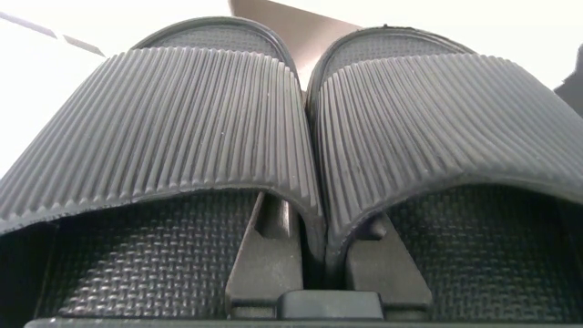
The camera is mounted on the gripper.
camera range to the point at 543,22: 40.8 cm
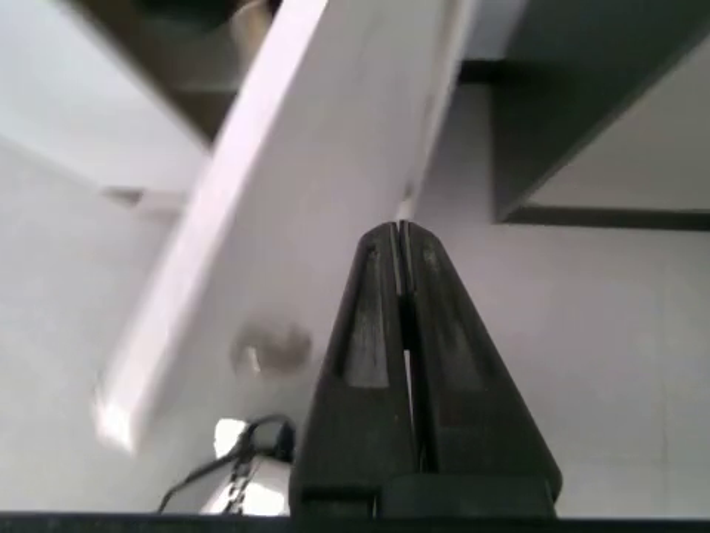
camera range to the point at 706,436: 98.8 cm
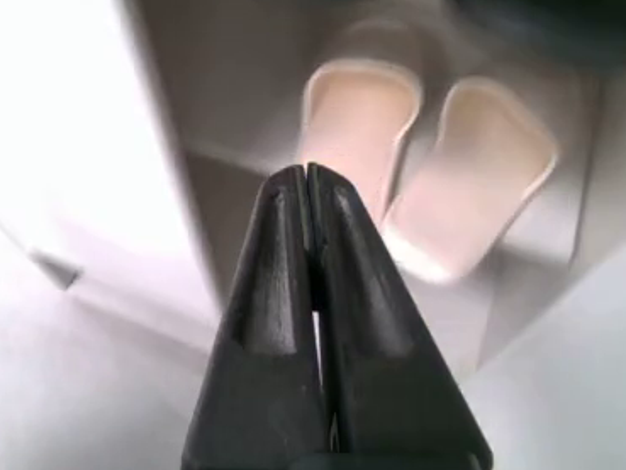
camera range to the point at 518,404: 70.9 cm
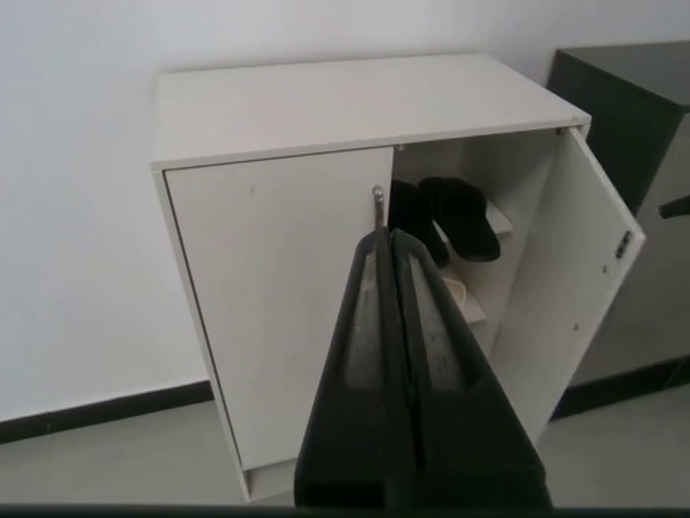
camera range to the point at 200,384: 111.3 cm
